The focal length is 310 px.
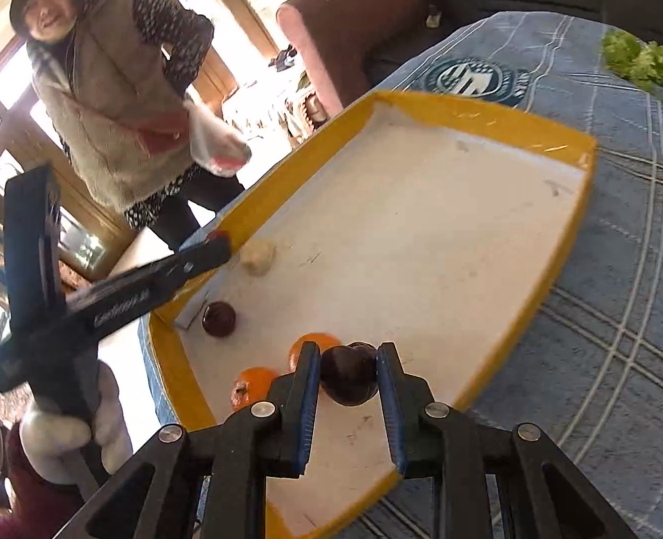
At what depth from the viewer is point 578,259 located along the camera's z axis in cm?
14.8

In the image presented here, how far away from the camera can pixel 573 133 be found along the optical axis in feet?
0.487

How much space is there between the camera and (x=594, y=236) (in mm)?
148

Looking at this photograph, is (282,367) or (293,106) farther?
(293,106)

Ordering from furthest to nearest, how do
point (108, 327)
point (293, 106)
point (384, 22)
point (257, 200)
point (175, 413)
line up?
point (293, 106)
point (384, 22)
point (257, 200)
point (175, 413)
point (108, 327)

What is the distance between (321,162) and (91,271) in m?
3.294

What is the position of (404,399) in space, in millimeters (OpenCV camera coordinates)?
(21, 37, 80)

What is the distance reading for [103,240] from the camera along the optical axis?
2.445m

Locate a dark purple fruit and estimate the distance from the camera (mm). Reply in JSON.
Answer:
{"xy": [349, 374], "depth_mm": 113}

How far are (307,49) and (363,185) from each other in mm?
1185

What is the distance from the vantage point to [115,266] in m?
2.598

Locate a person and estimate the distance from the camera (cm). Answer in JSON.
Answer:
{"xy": [115, 112], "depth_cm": 51.8}

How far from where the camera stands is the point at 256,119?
1.972 m

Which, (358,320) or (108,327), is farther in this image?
(358,320)

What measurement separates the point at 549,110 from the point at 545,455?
12.17 inches

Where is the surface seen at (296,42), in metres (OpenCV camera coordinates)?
(-0.164, -0.986, 1.062)

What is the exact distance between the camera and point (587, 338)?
123 mm

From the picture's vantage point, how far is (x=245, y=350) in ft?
0.716

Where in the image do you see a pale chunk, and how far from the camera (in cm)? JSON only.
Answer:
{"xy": [258, 257], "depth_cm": 24.7}

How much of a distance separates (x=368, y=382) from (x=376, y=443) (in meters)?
0.062
